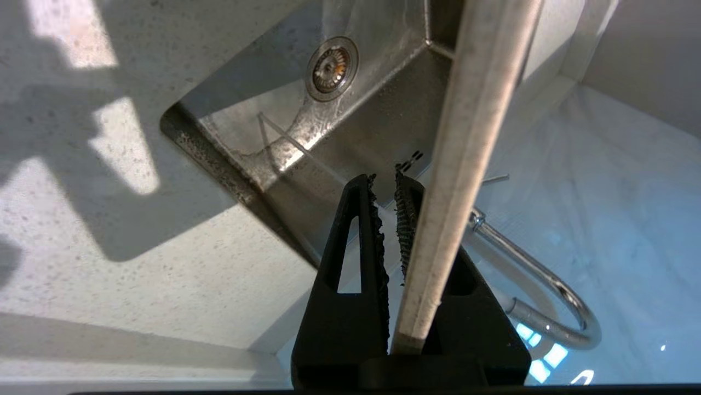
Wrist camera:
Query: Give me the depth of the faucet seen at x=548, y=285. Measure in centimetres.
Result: 53.2cm
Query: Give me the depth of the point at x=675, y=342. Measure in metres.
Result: 0.518m
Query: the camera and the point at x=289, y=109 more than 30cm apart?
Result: Yes
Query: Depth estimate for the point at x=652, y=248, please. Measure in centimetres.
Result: 58.3cm
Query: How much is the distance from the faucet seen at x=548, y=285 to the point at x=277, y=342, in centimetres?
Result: 44.5cm
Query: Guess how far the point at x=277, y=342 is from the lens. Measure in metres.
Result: 0.601m
